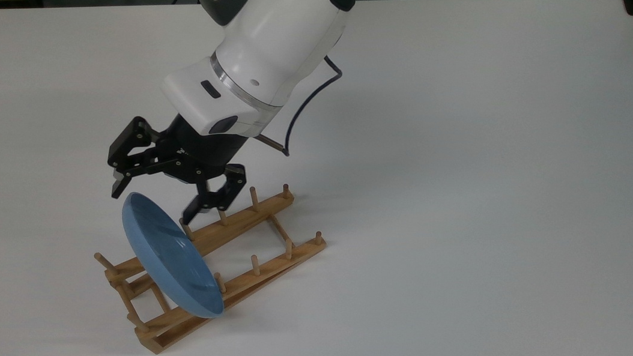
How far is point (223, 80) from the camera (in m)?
0.51
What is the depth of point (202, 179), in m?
0.61
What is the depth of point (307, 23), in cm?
47.6
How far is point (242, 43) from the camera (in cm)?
50.0
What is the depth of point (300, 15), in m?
0.47
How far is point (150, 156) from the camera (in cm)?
60.4
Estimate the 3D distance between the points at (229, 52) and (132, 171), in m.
0.18
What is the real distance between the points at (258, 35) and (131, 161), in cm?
22.0
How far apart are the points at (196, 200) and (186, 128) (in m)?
0.13
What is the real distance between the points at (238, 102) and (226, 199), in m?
0.17
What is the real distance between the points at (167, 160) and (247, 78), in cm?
14.4
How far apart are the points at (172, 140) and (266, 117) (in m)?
0.11
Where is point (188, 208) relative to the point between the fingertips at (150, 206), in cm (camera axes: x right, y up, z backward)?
4.3, -0.2, -1.6
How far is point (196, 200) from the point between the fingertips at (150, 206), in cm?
5.5
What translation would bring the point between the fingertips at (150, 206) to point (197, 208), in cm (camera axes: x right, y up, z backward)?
5.6, -0.1, -0.1
